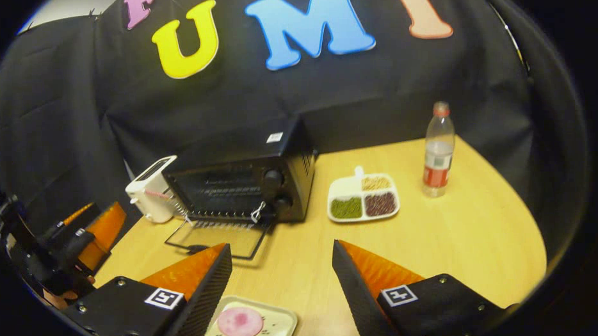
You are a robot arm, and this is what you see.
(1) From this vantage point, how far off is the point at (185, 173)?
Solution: ~42.4 centimeters
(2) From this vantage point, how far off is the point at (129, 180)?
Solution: ~78.6 centimeters
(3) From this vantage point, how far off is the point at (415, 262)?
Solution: ~27.6 centimeters
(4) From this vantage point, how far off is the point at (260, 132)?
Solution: ~50.3 centimeters
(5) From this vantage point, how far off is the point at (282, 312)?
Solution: ~25.1 centimeters
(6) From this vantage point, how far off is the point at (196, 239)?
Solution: ~45.0 centimeters
